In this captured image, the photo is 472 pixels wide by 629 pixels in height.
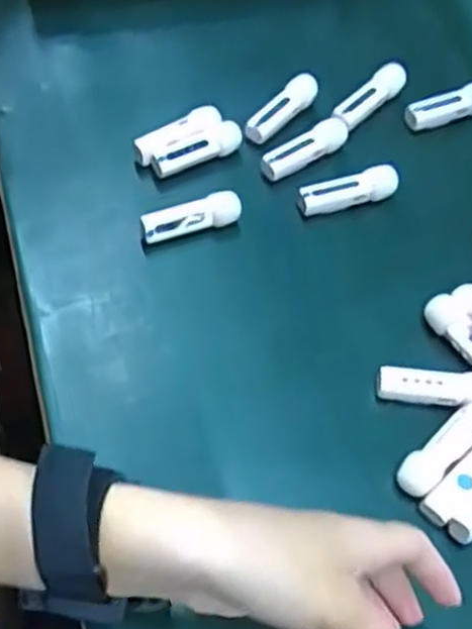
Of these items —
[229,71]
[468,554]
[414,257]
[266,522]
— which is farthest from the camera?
[229,71]

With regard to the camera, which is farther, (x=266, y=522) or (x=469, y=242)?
(x=469, y=242)

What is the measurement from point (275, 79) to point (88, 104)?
13.2 centimetres

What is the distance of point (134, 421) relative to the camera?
40.8 cm

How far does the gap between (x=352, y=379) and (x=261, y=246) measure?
107mm

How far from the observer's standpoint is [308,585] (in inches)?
10.58

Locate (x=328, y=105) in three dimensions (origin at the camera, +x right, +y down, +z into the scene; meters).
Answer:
(0.061, -0.141, 0.567)

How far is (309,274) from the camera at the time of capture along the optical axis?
491 mm

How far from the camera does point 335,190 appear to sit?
0.52 meters

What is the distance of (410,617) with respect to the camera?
352mm

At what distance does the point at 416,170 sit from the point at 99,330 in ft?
0.82

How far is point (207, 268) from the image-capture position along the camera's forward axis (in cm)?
48.9

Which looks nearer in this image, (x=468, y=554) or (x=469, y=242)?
(x=468, y=554)

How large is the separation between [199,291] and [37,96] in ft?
0.67

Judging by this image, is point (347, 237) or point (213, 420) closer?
point (213, 420)

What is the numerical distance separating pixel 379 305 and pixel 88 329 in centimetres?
17.6

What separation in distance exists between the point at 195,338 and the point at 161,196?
0.12 m

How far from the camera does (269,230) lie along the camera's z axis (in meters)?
0.51

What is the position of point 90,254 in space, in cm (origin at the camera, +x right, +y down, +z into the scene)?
(-9.1, -3.6, 47.8)

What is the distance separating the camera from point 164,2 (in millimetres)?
645

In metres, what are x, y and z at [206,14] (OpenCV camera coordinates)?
(-0.026, -0.228, 0.630)

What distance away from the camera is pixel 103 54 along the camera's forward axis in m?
0.59

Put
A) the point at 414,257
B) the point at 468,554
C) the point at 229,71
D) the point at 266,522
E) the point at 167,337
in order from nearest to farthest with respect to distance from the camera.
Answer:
the point at 266,522 < the point at 468,554 < the point at 167,337 < the point at 414,257 < the point at 229,71
